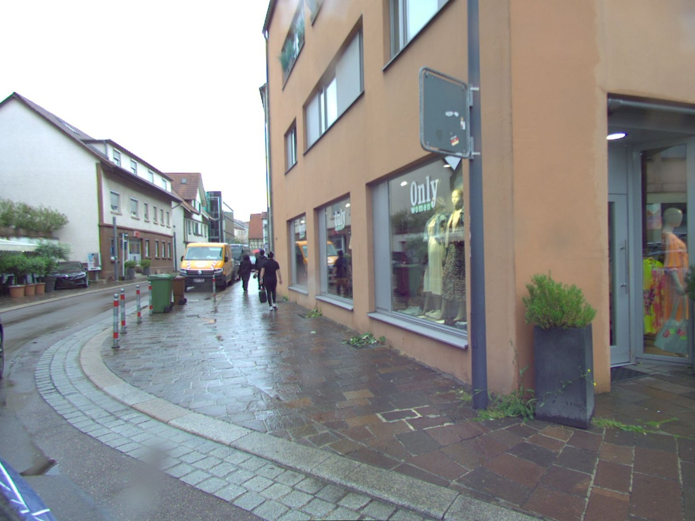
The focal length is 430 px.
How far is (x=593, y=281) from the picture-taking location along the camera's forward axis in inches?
164

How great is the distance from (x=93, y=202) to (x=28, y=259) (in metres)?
6.98

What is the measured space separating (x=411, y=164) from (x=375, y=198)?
161cm

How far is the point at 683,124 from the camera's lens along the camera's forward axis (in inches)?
190

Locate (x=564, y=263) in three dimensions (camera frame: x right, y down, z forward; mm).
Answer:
(2035, 30, 4067)

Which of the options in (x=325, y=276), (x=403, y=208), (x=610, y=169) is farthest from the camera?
(x=325, y=276)

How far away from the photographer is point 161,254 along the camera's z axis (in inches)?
1516

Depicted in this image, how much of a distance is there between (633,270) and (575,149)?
6.71ft

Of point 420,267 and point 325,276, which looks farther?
point 325,276

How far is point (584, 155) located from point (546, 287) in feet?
4.35

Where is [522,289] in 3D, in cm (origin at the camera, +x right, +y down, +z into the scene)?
(159, 25, 392)

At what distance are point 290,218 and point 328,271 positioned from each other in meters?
4.14

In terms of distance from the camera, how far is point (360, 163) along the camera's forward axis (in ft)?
25.4

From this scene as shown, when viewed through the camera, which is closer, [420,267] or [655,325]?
[655,325]

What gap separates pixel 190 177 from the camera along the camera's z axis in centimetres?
5226

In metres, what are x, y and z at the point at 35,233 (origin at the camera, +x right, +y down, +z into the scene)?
(-17.60, -1.50, 24.55)

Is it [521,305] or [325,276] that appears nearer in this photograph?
[521,305]

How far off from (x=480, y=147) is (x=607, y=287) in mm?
1846

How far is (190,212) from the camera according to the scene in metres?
45.7

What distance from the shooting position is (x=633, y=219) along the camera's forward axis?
17.3 feet

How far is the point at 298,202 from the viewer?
1284 cm

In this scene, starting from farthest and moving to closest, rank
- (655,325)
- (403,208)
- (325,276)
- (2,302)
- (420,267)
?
1. (2,302)
2. (325,276)
3. (420,267)
4. (403,208)
5. (655,325)

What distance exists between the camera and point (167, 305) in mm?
12599
